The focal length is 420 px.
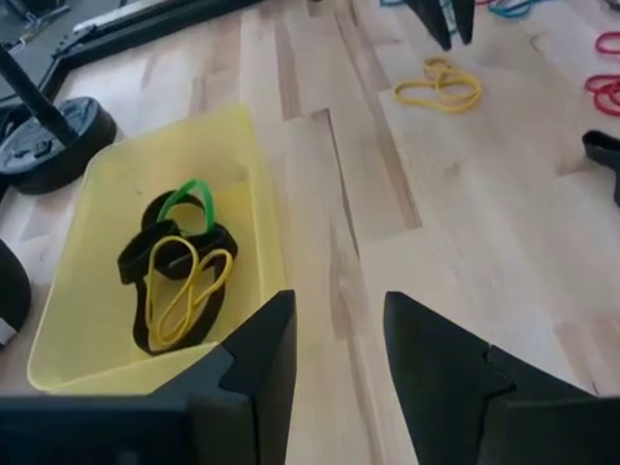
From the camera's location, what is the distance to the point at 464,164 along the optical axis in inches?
11.44

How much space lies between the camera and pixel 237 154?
1.078ft

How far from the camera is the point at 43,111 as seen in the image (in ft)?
1.45

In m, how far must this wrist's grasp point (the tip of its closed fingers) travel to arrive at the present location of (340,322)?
0.14

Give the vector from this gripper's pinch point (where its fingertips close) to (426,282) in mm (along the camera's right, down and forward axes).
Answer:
(60, 9, 135)

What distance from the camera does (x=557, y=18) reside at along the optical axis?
35.9 centimetres

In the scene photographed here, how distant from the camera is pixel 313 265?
274mm

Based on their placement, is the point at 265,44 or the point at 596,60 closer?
the point at 596,60

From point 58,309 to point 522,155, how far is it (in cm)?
30.2

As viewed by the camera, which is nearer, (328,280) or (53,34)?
(328,280)

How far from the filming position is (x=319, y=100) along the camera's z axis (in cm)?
38.3

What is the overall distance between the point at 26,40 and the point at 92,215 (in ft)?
13.17

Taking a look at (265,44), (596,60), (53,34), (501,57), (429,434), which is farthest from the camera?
(53,34)

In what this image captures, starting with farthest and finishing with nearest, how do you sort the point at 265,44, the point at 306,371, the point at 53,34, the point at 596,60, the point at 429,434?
the point at 53,34, the point at 265,44, the point at 596,60, the point at 306,371, the point at 429,434

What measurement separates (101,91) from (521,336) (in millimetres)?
542

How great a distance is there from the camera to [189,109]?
17.34 inches

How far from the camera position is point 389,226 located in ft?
0.90

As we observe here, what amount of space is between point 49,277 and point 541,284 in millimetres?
358

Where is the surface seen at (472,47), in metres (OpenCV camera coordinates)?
(0.142, -0.163, 0.369)

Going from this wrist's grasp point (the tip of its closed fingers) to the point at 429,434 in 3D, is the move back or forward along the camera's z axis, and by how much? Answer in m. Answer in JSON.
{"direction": "back", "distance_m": 0.032}

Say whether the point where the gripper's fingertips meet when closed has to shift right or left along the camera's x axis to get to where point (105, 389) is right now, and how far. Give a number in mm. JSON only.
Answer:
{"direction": "left", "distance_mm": 105}

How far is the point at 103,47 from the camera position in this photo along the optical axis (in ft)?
1.93

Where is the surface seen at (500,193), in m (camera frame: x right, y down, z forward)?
(0.121, -0.025, 0.268)

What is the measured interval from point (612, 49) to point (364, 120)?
191 mm

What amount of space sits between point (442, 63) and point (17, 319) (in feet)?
1.30

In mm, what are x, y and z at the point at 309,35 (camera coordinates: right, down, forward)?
(-1, -218, 463)

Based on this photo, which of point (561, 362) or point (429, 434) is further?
point (561, 362)
